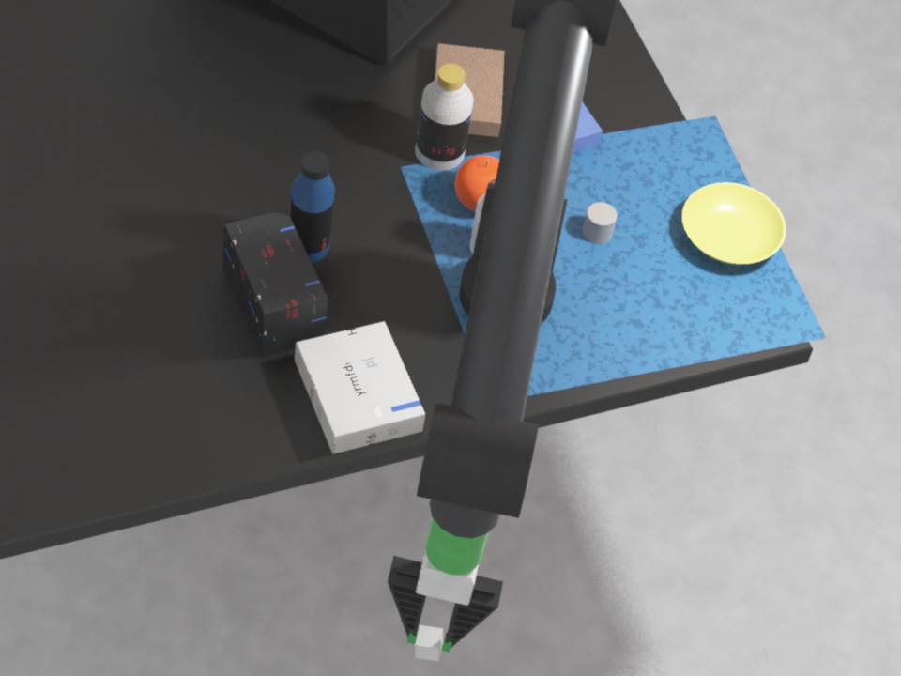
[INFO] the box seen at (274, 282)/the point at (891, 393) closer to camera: the box seen at (274, 282)
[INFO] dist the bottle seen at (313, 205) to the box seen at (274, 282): 0.3 feet
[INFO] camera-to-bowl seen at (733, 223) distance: 8.3 feet
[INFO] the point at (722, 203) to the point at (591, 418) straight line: 2.5 feet
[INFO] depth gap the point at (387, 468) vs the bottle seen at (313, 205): 2.6 feet
